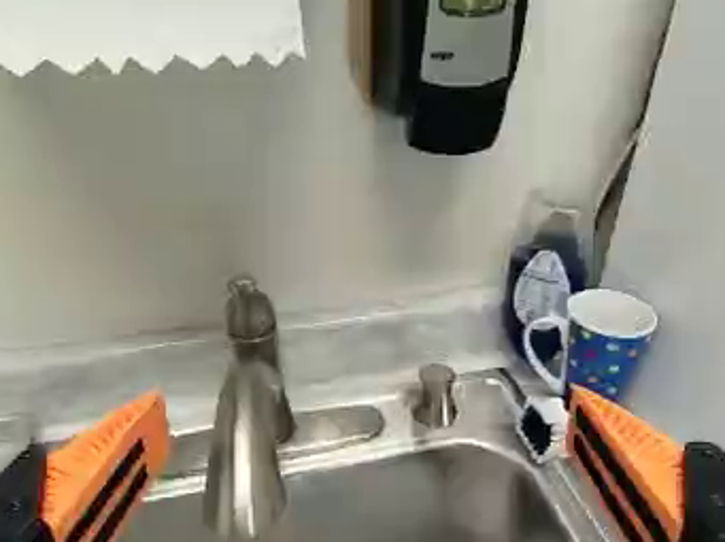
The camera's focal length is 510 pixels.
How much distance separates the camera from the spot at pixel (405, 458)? 55.3 centimetres.
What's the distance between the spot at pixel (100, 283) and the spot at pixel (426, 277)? 37.3 centimetres.
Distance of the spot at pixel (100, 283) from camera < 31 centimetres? No.
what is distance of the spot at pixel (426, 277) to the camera 63.8 centimetres.
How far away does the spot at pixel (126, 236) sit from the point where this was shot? 52.5 centimetres.
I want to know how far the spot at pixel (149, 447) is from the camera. 16.8 centimetres.
